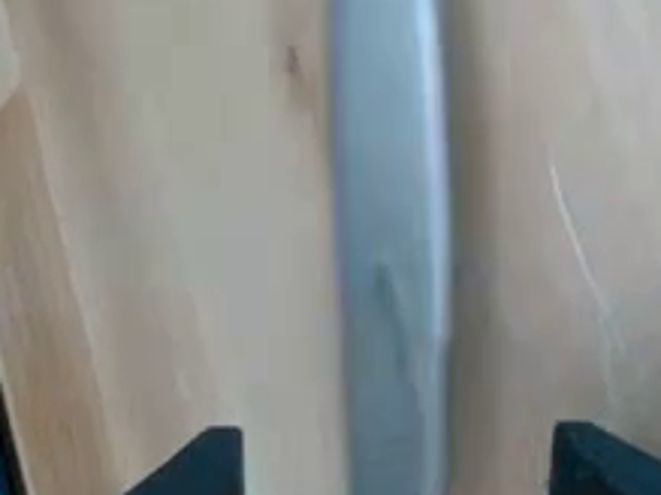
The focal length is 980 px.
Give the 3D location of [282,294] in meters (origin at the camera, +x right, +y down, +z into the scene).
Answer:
(-0.008, 0.008, 0.160)

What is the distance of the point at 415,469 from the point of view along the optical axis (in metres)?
0.131

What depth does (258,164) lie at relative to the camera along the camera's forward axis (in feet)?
0.528

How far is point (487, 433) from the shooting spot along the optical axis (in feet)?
0.421

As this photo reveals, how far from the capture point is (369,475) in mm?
136

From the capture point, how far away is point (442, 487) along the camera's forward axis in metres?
0.132

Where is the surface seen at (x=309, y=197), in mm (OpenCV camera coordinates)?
(-3, -7, 152)

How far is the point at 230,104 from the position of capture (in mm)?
165

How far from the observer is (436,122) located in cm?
12.7

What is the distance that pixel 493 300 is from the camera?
0.126 metres

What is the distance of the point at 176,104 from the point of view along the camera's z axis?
0.177 m

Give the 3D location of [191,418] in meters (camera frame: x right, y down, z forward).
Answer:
(-0.027, 0.033, 0.185)
